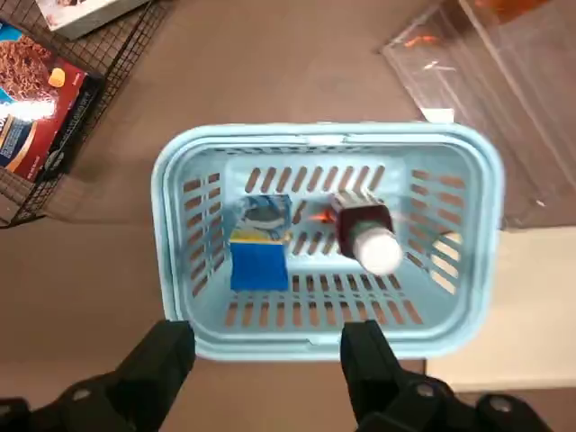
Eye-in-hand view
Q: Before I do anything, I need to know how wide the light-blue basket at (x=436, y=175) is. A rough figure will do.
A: about 32 centimeters
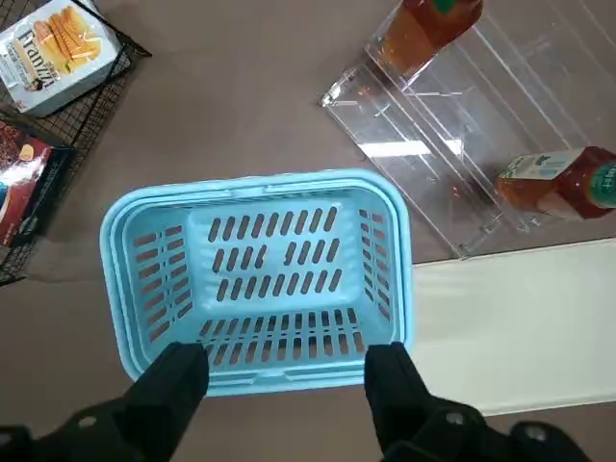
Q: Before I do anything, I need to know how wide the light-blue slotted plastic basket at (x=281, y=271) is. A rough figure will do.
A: about 32 centimeters
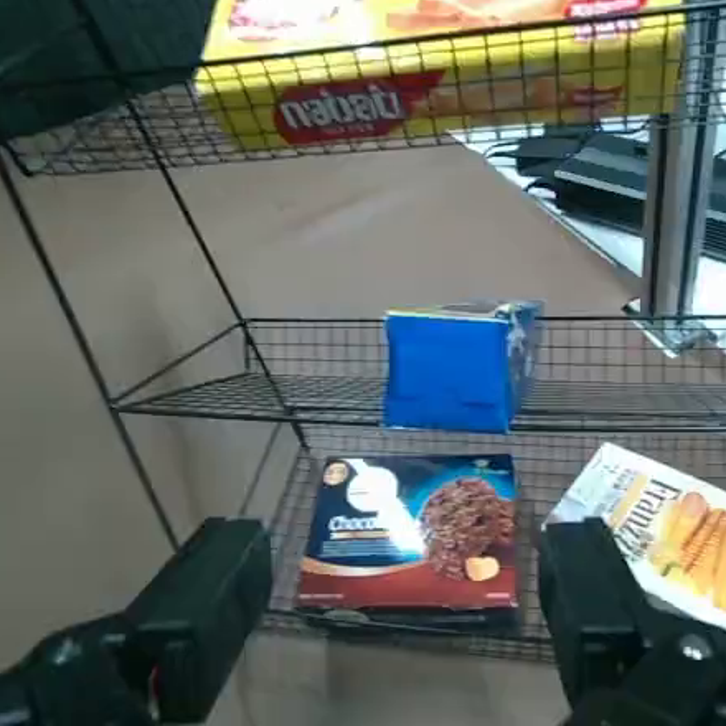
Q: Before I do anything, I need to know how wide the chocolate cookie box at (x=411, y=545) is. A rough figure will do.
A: about 15 centimeters
